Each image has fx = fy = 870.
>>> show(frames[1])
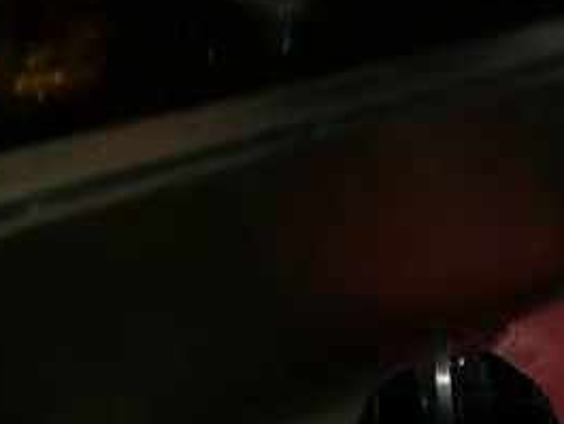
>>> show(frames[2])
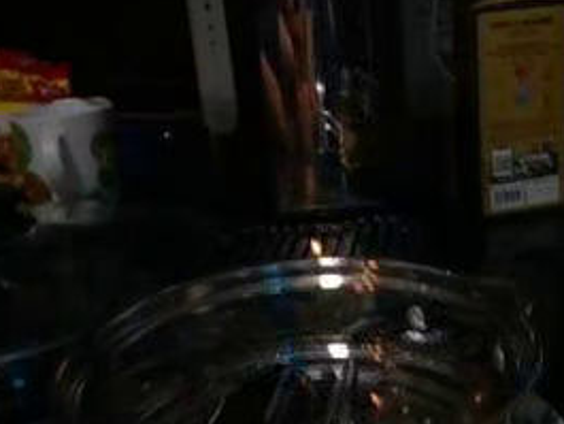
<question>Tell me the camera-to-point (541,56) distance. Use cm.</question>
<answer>Around 57.3 centimetres.</answer>
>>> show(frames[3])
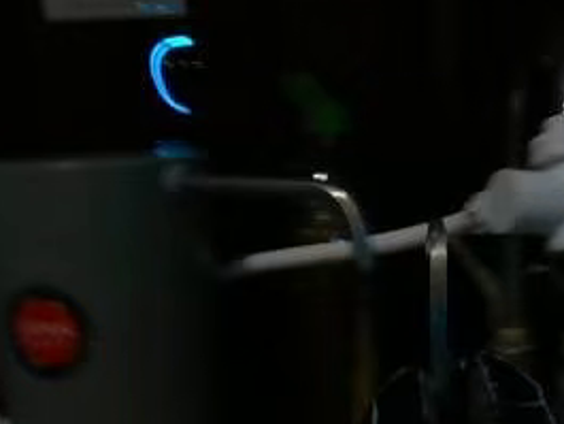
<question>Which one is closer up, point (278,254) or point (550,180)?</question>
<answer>Point (550,180).</answer>
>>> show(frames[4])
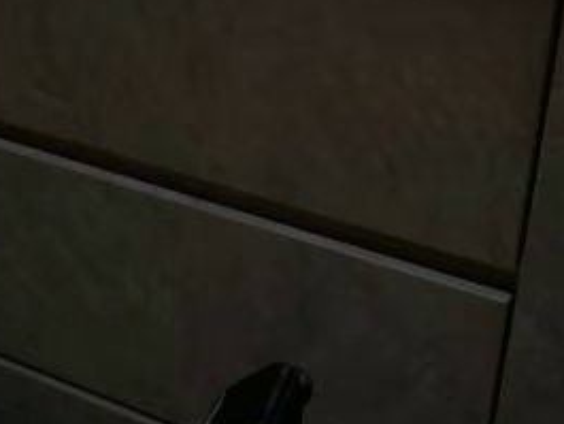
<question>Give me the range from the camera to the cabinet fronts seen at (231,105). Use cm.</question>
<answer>Around 39.3 centimetres.</answer>
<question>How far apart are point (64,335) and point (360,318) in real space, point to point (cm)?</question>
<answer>Around 25.9 centimetres.</answer>
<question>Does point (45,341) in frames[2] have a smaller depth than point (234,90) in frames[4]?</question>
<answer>No.</answer>
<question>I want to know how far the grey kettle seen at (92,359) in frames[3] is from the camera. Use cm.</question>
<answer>Around 42.6 centimetres.</answer>
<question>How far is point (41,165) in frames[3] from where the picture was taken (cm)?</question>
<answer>Around 42.1 centimetres.</answer>
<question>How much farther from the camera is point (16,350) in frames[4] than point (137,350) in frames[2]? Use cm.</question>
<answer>34.3 centimetres.</answer>
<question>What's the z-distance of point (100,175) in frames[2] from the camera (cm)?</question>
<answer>Around 71.3 centimetres.</answer>
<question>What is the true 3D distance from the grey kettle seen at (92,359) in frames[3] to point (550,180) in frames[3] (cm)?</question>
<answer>Around 23.0 centimetres.</answer>
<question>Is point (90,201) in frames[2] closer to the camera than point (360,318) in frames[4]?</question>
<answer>No.</answer>
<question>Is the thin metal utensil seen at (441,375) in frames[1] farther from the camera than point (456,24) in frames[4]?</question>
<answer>No.</answer>
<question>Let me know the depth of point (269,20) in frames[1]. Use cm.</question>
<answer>Around 43.8 centimetres.</answer>
